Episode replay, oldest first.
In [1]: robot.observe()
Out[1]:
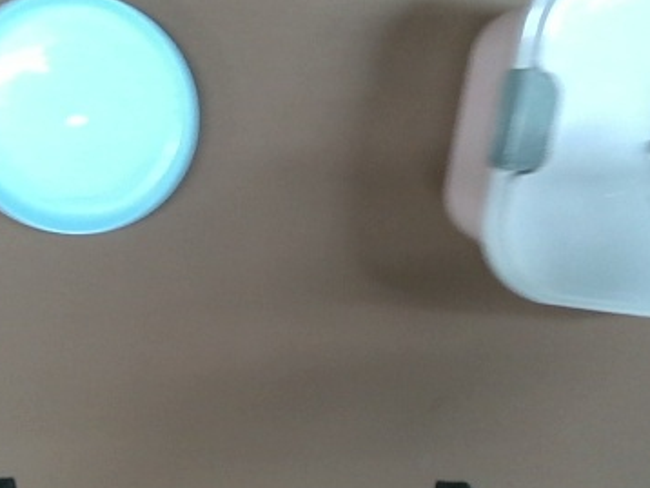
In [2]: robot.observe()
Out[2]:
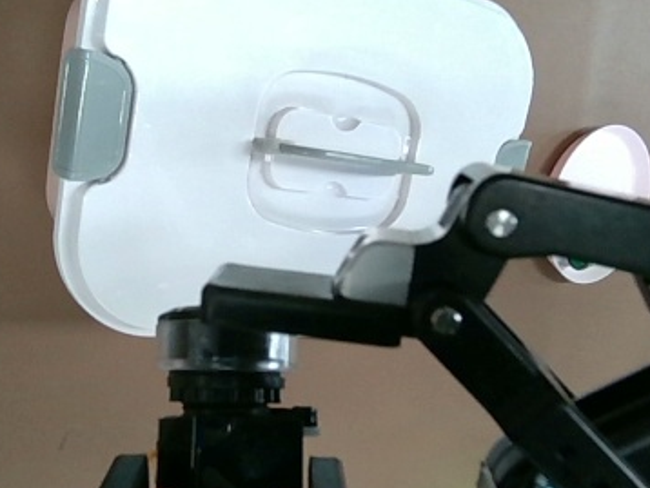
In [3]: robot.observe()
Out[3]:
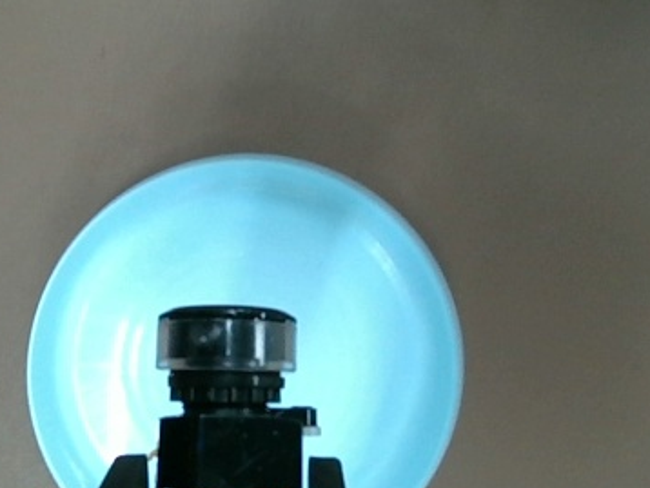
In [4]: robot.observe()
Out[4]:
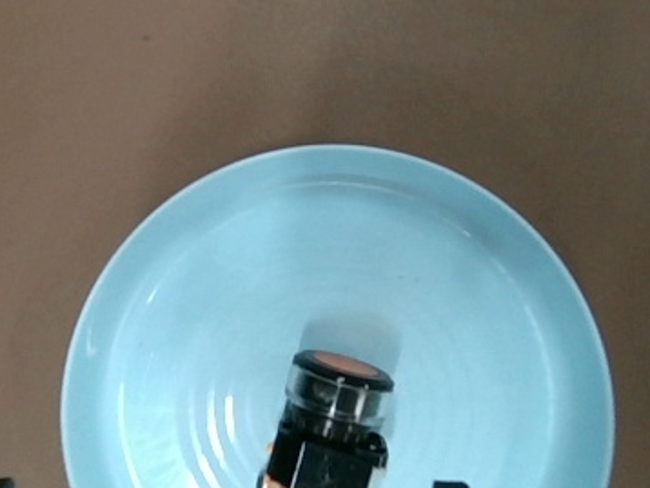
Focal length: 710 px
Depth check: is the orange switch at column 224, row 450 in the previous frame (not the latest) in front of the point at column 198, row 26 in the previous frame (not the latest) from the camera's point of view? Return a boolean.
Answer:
True
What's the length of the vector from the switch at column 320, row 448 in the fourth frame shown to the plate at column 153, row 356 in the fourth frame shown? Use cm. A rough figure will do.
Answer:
7 cm
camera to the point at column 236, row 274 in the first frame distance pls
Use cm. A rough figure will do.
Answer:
60 cm
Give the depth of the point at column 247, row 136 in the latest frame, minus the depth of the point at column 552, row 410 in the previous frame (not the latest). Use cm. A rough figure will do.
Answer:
-9 cm
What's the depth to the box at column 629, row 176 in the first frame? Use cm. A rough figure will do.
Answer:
49 cm
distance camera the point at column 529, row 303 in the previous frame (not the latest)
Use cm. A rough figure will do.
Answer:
34 cm
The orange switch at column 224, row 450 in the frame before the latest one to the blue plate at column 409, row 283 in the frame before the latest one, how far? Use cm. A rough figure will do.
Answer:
19 cm
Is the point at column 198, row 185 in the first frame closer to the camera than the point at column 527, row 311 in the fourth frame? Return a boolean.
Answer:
False
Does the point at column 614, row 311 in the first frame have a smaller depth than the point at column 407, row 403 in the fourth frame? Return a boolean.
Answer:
False
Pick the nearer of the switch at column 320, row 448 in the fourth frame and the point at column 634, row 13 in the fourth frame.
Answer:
The switch at column 320, row 448 in the fourth frame
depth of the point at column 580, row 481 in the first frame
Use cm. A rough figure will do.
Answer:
72 cm
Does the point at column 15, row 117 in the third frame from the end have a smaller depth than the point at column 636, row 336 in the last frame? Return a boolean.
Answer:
False
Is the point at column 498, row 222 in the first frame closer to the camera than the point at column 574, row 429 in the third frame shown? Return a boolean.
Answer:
False
